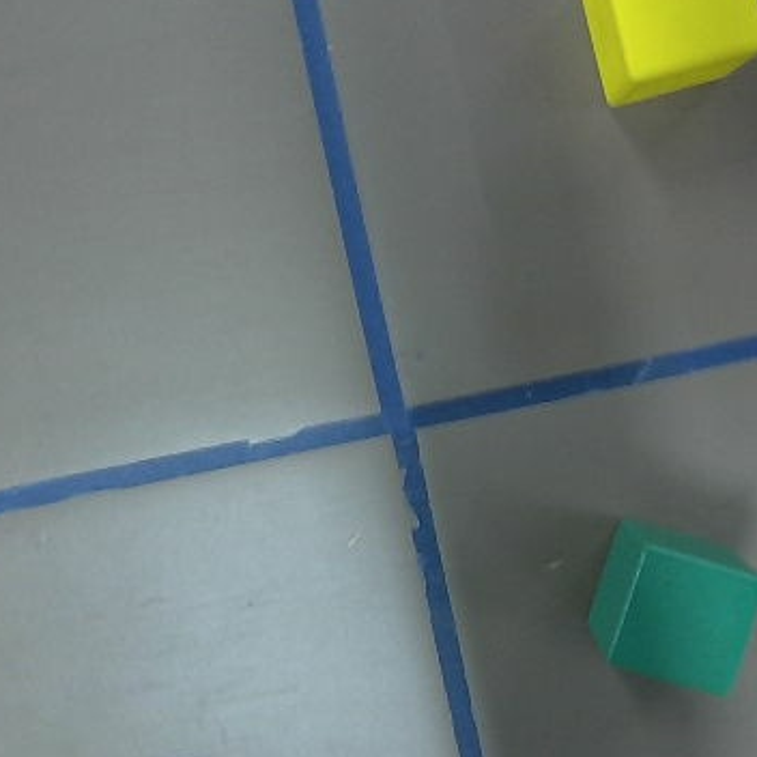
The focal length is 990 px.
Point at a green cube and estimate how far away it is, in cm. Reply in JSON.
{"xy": [678, 601], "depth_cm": 37.2}
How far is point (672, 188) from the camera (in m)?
0.403
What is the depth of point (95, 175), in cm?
40.1
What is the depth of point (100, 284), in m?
0.407
